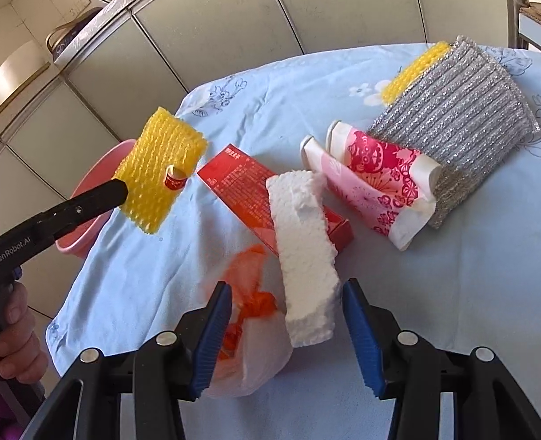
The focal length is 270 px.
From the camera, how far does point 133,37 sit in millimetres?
632

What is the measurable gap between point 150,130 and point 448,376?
211mm

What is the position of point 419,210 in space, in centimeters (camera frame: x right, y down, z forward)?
(6.9, -0.4, 11.3)

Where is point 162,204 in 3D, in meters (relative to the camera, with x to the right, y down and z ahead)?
(-0.073, -0.010, 0.175)

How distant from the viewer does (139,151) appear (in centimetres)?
17.5

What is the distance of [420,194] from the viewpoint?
0.123 metres

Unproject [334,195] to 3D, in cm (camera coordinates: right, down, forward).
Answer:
(4.3, -1.7, 18.1)

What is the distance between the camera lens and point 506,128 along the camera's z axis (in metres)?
0.124

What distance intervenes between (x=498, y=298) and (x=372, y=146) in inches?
4.32

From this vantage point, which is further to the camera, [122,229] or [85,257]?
[85,257]

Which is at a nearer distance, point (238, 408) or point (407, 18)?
point (238, 408)

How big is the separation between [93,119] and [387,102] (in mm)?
1047

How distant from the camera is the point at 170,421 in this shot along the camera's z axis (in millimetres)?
46

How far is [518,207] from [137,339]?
0.288 meters

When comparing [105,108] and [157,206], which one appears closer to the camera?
[157,206]

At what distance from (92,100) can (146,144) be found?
37.26 inches

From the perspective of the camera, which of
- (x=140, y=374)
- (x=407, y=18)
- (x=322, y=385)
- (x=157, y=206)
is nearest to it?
(x=140, y=374)

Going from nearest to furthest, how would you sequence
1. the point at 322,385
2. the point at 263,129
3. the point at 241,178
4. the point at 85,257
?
the point at 322,385 < the point at 241,178 < the point at 263,129 < the point at 85,257

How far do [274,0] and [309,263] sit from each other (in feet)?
2.509

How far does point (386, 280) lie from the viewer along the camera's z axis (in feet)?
0.448

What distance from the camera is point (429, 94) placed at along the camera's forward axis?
145 millimetres

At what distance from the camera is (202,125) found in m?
0.331

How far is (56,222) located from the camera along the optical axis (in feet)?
0.410
